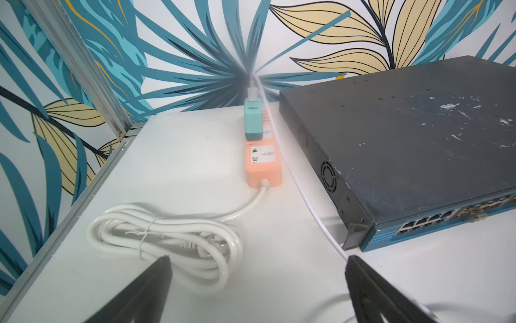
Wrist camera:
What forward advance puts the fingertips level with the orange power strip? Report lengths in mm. About 173 mm.
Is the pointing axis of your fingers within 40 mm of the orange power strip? Yes.
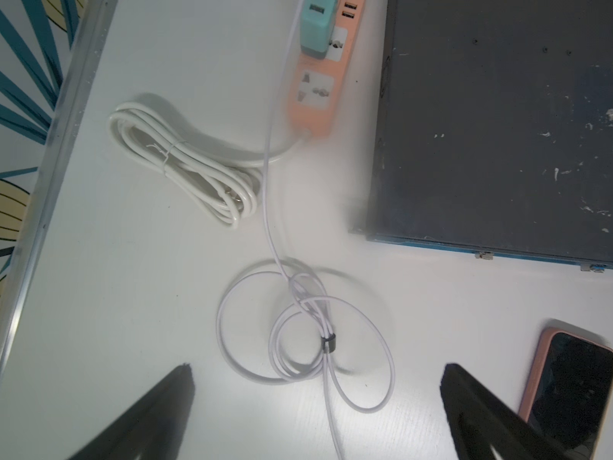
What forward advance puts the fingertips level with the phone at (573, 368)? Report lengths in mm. About 115 mm.
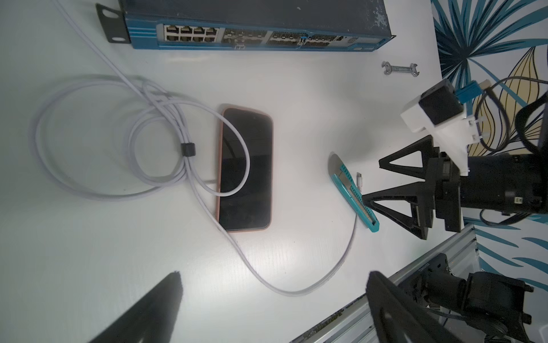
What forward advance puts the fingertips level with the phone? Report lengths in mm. About 136 mm.
